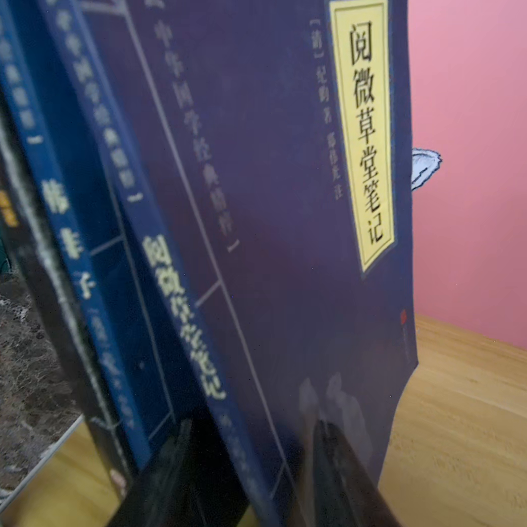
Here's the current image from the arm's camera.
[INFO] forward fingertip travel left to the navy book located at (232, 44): 2.7 cm
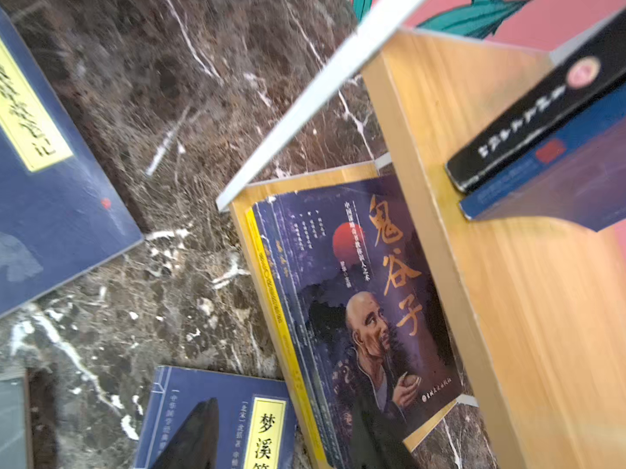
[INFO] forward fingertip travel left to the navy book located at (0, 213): 13.6 cm
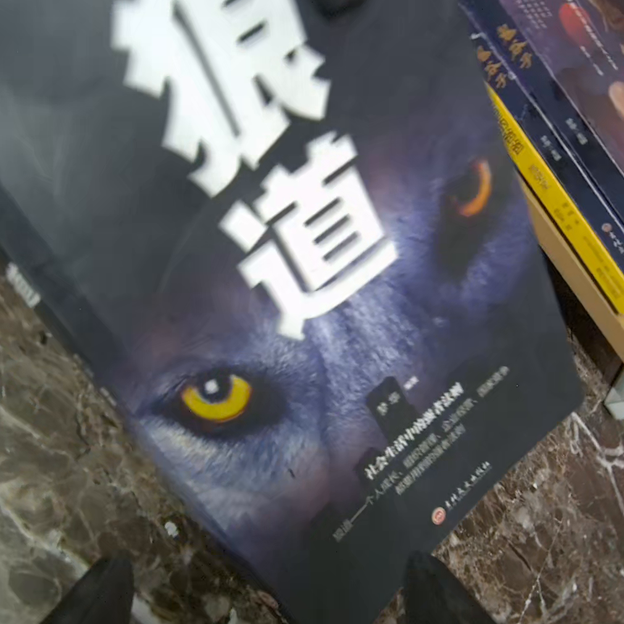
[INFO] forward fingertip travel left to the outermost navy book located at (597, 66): 23.8 cm
